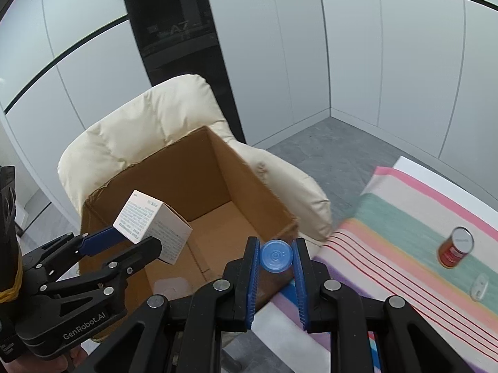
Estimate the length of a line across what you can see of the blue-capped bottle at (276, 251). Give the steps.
Actual size ~ 1.9 cm
Endpoints: (276, 239), (276, 273)
Size in the image = 273 - 239 = 34 px
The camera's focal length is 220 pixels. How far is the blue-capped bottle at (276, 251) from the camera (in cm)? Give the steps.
Depth = focal length * actual size / size in the image = 220 * 1.9 / 34 = 12.3 cm
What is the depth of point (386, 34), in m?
0.818
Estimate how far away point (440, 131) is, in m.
0.882
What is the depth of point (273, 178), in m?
0.446
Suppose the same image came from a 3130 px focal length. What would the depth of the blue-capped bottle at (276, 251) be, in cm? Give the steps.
Depth = focal length * actual size / size in the image = 3130 * 1.9 / 34 = 174.9 cm
